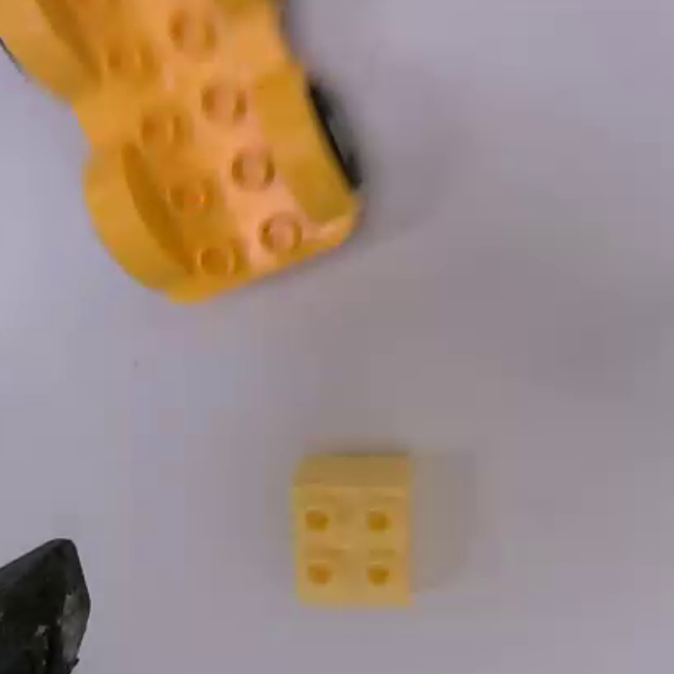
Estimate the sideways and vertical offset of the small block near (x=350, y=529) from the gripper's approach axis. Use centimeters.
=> 1.3 cm left; 4.6 cm down
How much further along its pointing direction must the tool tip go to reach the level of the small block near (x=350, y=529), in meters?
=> 0.059 m
